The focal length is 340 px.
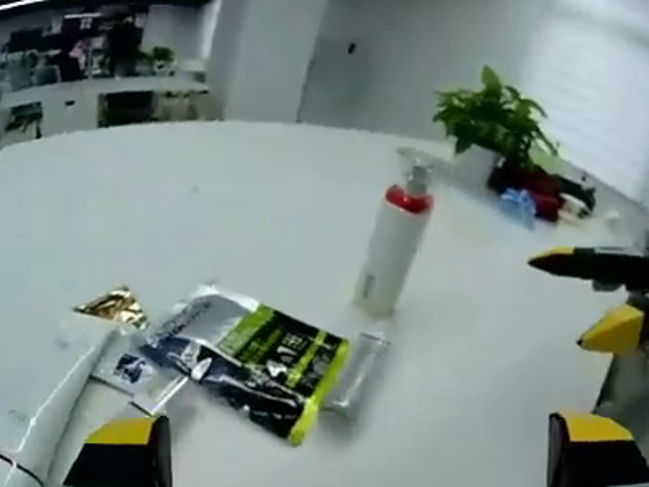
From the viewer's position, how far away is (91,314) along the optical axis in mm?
256

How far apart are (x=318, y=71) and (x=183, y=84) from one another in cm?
161.5

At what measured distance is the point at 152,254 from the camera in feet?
1.167

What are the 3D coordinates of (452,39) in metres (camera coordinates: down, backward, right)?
(-1.622, -2.202, 0.954)

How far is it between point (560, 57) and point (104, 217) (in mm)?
2546

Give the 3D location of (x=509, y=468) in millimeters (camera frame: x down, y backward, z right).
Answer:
(177, -199, 145)

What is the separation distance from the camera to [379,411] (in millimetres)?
240

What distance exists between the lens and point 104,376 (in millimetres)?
206

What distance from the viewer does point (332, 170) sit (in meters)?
0.748

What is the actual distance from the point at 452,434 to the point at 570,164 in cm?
224.3

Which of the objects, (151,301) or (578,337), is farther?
(578,337)

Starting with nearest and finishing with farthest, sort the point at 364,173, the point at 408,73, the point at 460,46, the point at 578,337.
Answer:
1. the point at 578,337
2. the point at 364,173
3. the point at 460,46
4. the point at 408,73

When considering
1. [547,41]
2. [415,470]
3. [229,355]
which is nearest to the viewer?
[415,470]

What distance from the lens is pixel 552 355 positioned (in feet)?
1.093

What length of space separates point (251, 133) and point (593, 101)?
2.090 meters

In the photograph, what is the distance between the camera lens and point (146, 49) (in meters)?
4.620

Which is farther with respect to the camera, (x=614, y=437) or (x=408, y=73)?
(x=408, y=73)

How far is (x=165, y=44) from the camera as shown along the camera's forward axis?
4.765 metres

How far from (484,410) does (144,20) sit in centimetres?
656.3

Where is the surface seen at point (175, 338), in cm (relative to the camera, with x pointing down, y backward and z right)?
(7.6, -25.7, -12.5)

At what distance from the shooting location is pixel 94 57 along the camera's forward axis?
113.11 inches

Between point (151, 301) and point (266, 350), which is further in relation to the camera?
point (151, 301)

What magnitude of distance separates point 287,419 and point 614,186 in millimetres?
2325
